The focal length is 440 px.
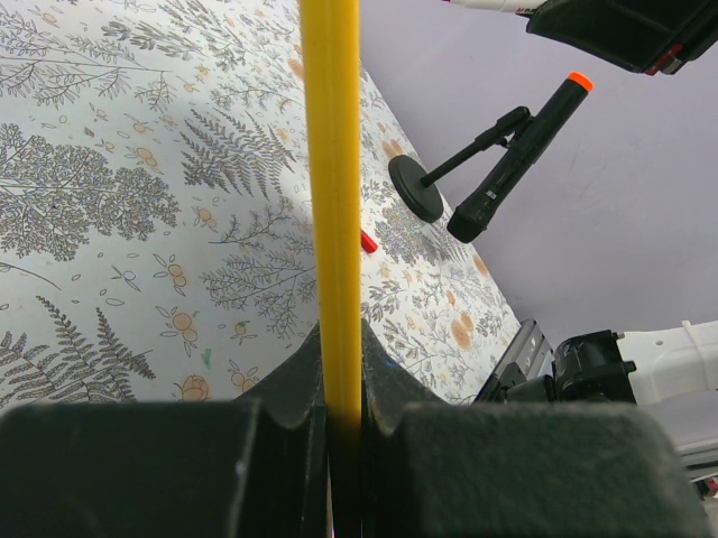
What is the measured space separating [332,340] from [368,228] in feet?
1.452

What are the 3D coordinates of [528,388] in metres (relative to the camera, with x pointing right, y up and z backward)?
(0.211, -0.136, -0.517)

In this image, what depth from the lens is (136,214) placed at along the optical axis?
0.286 m

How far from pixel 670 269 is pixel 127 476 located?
0.810 m

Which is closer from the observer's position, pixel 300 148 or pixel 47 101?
pixel 47 101

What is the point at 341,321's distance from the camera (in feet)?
0.226

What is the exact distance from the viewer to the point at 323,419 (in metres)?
0.085

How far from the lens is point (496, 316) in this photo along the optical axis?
2.231 feet

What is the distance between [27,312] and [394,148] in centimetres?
58.1

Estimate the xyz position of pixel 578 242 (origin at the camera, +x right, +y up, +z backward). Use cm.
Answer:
(37.6, 5.0, -72.0)

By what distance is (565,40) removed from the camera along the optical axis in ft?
0.773

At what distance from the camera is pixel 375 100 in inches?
29.34

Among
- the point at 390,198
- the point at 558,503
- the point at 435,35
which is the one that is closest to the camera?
the point at 558,503

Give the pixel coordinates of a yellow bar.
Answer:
(332, 168)

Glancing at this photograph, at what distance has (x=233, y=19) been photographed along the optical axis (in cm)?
51.5

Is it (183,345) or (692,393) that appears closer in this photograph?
(183,345)

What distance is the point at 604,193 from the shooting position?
687 millimetres

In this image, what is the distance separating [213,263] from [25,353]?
0.131 m
